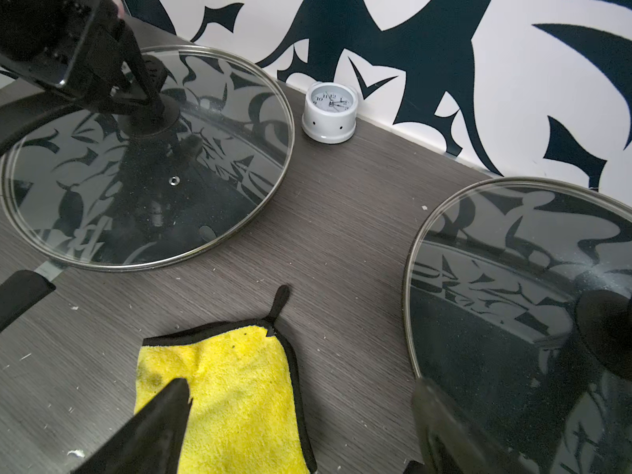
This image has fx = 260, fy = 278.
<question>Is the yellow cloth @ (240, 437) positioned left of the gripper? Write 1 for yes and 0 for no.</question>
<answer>1</answer>
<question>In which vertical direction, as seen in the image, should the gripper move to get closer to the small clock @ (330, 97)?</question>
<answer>up</answer>
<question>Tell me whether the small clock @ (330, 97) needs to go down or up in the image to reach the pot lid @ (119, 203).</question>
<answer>down</answer>
